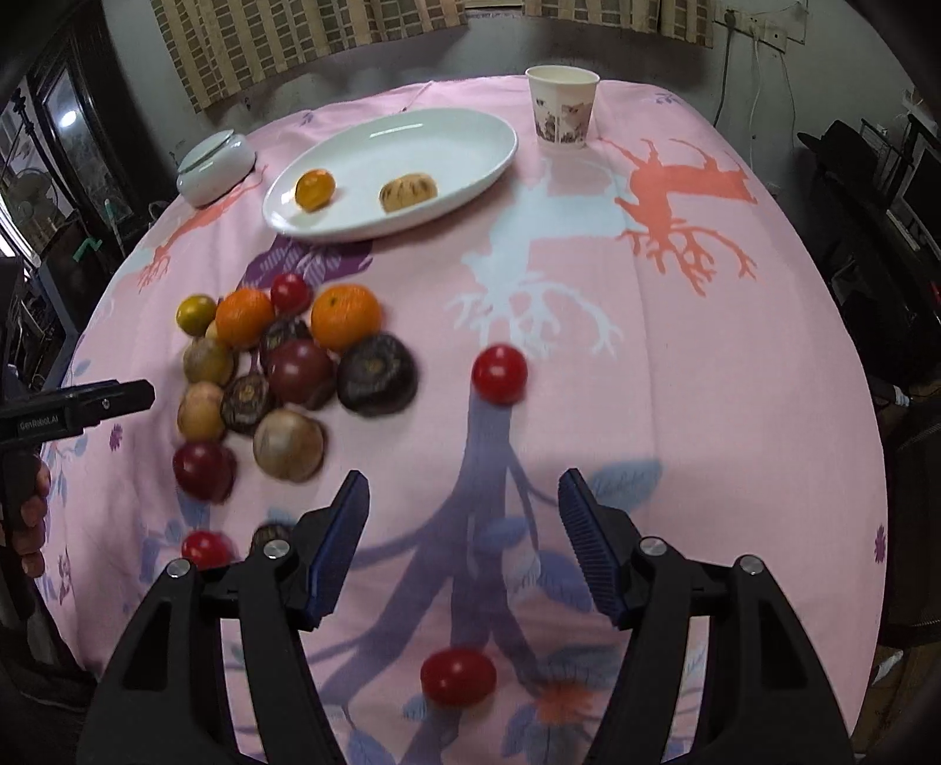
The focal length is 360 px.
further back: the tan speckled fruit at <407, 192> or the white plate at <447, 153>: white plate
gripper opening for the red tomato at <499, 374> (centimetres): 2.9
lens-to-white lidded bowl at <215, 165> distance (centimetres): 36.2
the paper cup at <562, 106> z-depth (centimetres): 25.6
